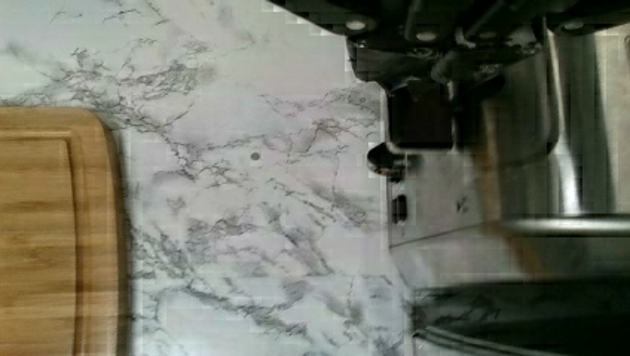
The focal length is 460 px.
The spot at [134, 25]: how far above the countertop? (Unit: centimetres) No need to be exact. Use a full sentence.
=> The spot at [134, 25] is 0 centimeters above the countertop.
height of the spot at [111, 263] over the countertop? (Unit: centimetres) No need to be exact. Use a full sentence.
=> The spot at [111, 263] is 2 centimeters above the countertop.
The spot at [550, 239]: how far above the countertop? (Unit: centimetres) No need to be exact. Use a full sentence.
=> Relative to the countertop, the height of the spot at [550, 239] is 17 centimeters.
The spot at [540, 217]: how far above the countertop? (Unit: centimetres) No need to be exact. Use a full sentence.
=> The spot at [540, 217] is 17 centimeters above the countertop.
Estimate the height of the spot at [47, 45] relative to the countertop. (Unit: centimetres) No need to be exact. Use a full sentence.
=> The spot at [47, 45] is 0 centimeters above the countertop.
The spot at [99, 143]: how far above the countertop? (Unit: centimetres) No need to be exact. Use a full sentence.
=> The spot at [99, 143] is 2 centimeters above the countertop.
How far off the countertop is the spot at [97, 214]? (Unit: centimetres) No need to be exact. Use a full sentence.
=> Relative to the countertop, the height of the spot at [97, 214] is 2 centimeters.
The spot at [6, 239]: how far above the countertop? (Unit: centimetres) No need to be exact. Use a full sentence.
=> The spot at [6, 239] is 2 centimeters above the countertop.
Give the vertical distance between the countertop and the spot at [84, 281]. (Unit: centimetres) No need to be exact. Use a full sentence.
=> Relative to the countertop, the height of the spot at [84, 281] is 2 centimeters.
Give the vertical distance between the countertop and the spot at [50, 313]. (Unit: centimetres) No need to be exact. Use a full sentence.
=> Relative to the countertop, the height of the spot at [50, 313] is 2 centimeters.
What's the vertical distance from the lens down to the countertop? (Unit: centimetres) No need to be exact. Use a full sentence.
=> The lens's height over the countertop is 32 centimeters.
